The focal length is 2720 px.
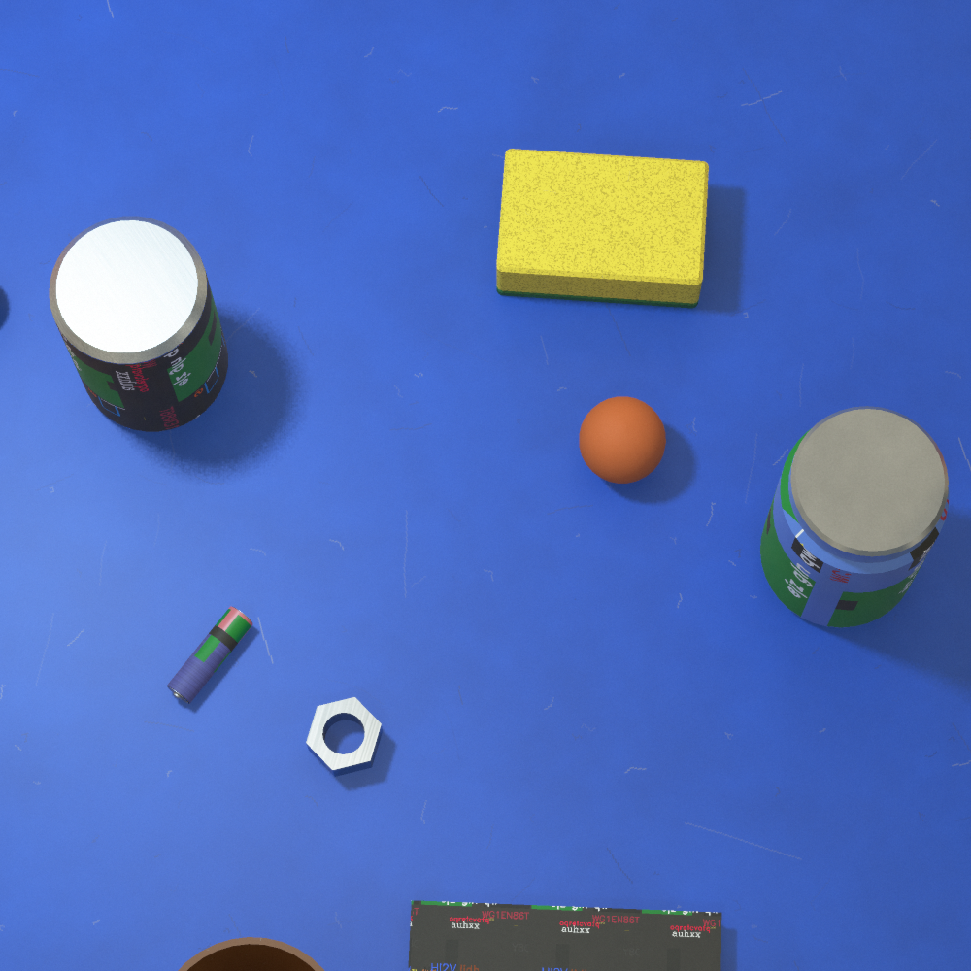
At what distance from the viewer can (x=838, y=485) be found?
3.999 feet

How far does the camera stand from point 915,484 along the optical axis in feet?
3.999

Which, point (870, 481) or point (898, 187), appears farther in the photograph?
point (898, 187)

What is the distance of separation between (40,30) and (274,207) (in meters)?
0.160

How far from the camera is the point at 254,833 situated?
4.275 ft

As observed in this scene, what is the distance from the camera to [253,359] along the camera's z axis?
1.373m

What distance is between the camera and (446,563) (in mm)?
1341

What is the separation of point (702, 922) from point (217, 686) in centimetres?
26.0

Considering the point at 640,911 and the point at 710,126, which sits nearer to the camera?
the point at 640,911

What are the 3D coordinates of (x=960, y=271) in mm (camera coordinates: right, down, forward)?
(242, -109, 1384)

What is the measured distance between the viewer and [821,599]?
4.209 feet

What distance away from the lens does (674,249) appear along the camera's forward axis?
1350 mm

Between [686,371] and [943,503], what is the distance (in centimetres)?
19.6

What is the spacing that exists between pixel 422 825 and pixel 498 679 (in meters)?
0.081

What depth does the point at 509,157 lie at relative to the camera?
1.365 m

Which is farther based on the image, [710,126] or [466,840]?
[710,126]

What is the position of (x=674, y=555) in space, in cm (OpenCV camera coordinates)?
(9.3, 3.5, 134.2)
